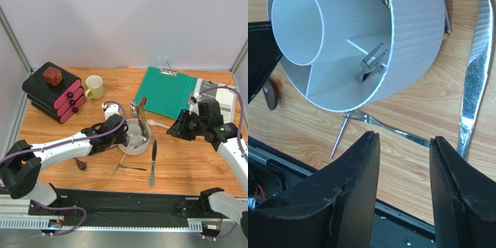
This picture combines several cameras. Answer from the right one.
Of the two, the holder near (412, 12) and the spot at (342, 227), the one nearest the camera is the spot at (342, 227).
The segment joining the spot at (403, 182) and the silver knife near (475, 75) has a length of 16.5 cm.
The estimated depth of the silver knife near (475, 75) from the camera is 29.3 cm.
